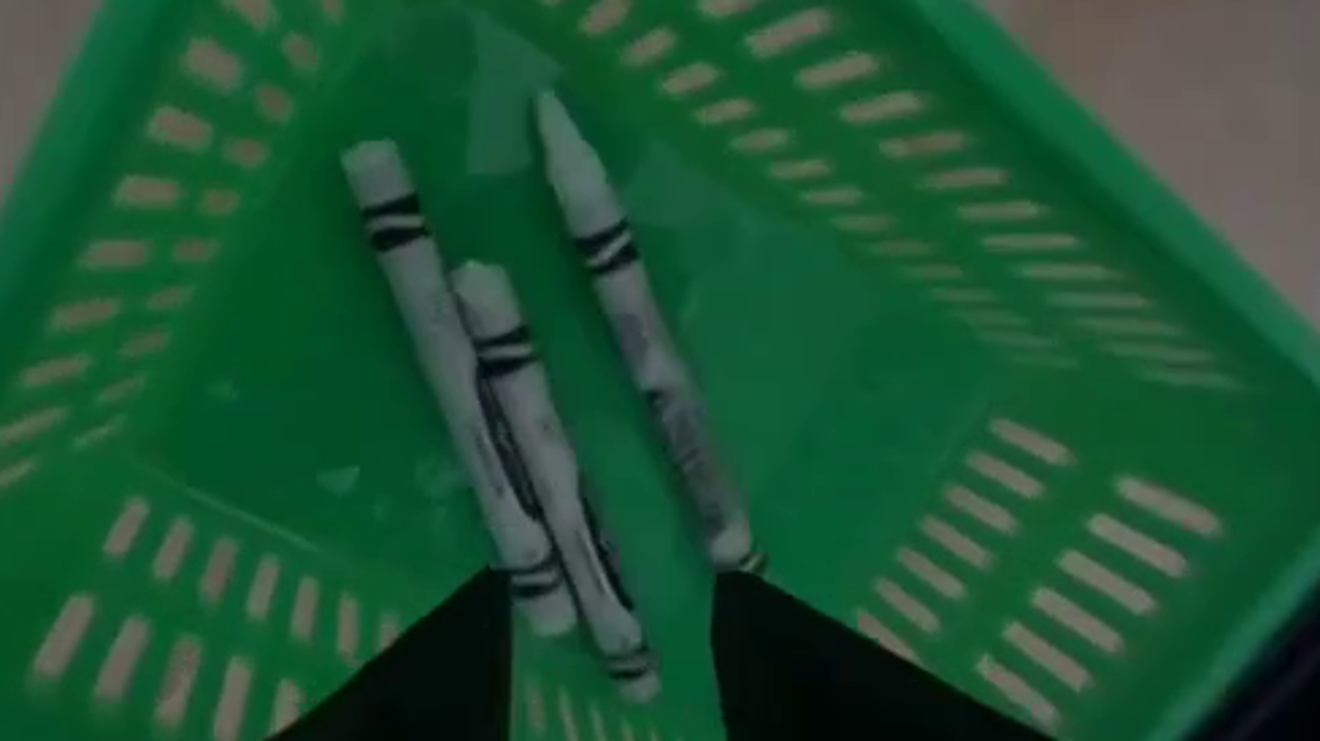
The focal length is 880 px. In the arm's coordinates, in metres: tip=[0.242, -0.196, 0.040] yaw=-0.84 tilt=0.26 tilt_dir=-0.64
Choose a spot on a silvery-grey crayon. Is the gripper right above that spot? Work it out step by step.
Silvery-grey crayon: pixel (512, 369)
Going straight down, the gripper lands at: (546, 519)
Gap right in the picture: about -0.005 m
Gap up in the picture: about 0.025 m
Picture right, in the arm's axes = (cos(yaw), sin(yaw)) = (cos(-0.84), sin(-0.84)) = (0.667, -0.745)
Picture up, in the arm's axes = (-sin(yaw), cos(yaw)) = (0.745, 0.667)
Move = gap right * picture right + gap up * picture up = -0.005 * (0.667, -0.745) + 0.025 * (0.745, 0.667) = (0.015, 0.020) m
Target = tip + move = (0.242, -0.196) + (0.015, 0.020) = (0.257, -0.176) m
Length of the move = sqrt(0.015^2 + 0.020^2) = 0.025 m
Lined up (within 0.02 m)? 0.025 >= 0.02, so no
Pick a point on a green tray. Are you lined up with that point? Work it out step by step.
Green tray: pixel (1058, 450)
Going straight down, the gripper lands at: (546, 519)
Gap right in the picture: about 0.079 m
Gap up in the picture: about 0.011 m
Picture right, in the arm's axes = (cos(yaw), sin(yaw)) = (cos(-0.84), sin(-0.84)) = (0.667, -0.745)
Picture up, in the arm's axes = (-sin(yaw), cos(yaw)) = (0.745, 0.667)
Move = gap right * picture right + gap up * picture up = 0.079 * (0.667, -0.745) + 0.011 * (0.745, 0.667) = (0.061, -0.052) m
Target = tip + move = (0.242, -0.196) + (0.061, -0.052) = (0.303, -0.248) m
Length of the move = sqrt(0.061^2 + (-0.052)^2) = 0.080 m
Lined up (within 0.02 m)? 0.080 >= 0.02, so no
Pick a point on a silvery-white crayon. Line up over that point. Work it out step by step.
Silvery-white crayon: pixel (380, 179)
Going straight down, the gripper lands at: (546, 519)
Gap right in the picture: about -0.023 m
Gap up in the picture: about 0.052 m
Picture right, in the arm's axes = (cos(yaw), sin(yaw)) = (cos(-0.84), sin(-0.84)) = (0.667, -0.745)
Picture up, in the arm's axes = (-sin(yaw), cos(yaw)) = (0.745, 0.667)
Move = gap right * picture right + gap up * picture up = -0.023 * (0.667, -0.745) + 0.052 * (0.745, 0.667) = (0.023, 0.052) m
Target = tip + move = (0.242, -0.196) + (0.023, 0.052) = (0.265, -0.144) m
Length of the move = sqrt(0.023^2 + 0.052^2) = 0.057 m
Already lined up (within 0.02 m)? 0.057 >= 0.02, so no
